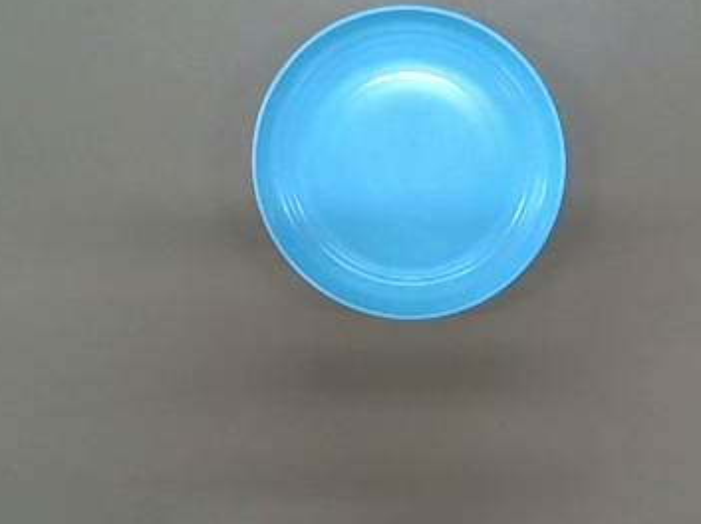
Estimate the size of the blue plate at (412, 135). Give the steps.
Physical span ≈ 19.6 cm
Edge pixels: (409, 6), (409, 318)
Span in the image = 318 - 6 = 312 px
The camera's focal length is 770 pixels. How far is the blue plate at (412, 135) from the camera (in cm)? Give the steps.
Distance = focal length · physical span / span in the image = 770 · 19.6 / 312 = 48.4 cm
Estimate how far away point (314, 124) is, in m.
0.490
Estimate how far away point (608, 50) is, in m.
0.487
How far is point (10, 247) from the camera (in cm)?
52.1
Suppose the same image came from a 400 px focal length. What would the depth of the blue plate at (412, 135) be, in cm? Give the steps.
Distance = focal length · physical span / span in the image = 400 · 19.6 / 312 = 25.1 cm
